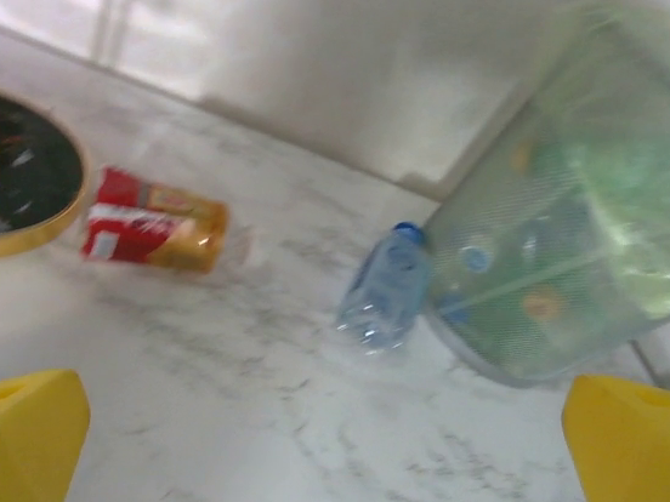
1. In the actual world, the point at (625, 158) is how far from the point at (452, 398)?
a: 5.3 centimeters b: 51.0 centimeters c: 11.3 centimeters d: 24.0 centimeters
d: 24.0 centimeters
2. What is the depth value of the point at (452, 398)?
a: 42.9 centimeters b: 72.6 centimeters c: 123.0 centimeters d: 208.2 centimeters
a: 42.9 centimeters
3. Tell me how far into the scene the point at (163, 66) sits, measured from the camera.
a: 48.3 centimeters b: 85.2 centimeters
a: 48.3 centimeters
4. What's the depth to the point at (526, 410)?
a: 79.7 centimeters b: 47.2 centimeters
b: 47.2 centimeters
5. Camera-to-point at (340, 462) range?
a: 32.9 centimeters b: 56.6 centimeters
a: 32.9 centimeters
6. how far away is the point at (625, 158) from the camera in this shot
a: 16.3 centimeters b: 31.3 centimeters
b: 31.3 centimeters
